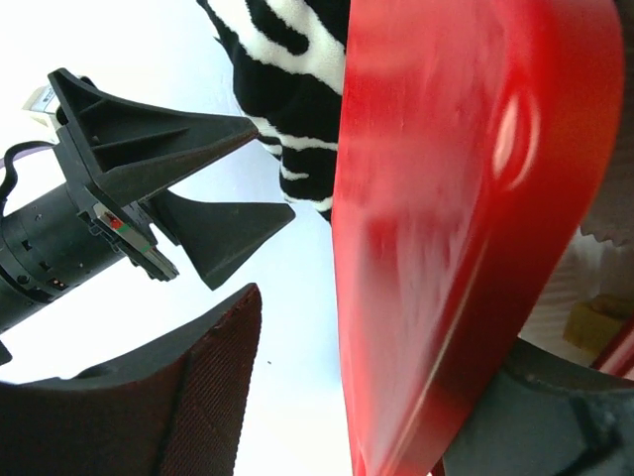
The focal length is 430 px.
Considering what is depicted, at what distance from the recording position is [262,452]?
0.59 metres

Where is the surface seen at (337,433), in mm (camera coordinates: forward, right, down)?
(609, 30, 281)

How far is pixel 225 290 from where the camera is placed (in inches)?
21.79

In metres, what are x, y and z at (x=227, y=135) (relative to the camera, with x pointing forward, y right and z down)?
(0.226, -0.046, -0.053)

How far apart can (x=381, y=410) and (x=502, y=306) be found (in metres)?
0.06

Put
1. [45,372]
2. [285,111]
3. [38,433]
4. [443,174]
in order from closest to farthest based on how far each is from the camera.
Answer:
[38,433], [443,174], [285,111], [45,372]

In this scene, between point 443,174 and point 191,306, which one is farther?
point 191,306

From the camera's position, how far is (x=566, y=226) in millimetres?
56

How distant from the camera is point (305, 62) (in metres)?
0.31

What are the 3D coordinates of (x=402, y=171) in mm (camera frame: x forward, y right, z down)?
(107, 22, -17)

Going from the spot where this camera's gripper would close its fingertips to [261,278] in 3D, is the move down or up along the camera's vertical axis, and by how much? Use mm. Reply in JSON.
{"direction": "down", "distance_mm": 32}

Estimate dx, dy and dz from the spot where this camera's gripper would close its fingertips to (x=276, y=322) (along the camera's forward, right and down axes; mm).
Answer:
(424, -61, 93)

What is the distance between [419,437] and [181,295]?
487 mm

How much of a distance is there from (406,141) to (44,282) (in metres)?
0.23

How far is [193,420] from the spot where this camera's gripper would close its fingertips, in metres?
0.07

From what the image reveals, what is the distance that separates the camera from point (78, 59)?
1.632 feet

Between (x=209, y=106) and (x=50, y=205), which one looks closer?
(x=50, y=205)

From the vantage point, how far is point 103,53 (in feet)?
1.64

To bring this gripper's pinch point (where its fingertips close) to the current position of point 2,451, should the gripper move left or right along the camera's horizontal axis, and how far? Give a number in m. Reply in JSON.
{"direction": "left", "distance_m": 0.040}

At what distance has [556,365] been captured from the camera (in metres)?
0.08

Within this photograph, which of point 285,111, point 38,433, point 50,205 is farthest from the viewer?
point 285,111

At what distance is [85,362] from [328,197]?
1.253ft

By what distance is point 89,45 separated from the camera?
496mm

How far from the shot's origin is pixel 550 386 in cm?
6.2

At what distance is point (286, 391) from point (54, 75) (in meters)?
0.47

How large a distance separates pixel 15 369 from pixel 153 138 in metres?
0.45

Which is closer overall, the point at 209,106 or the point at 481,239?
the point at 481,239
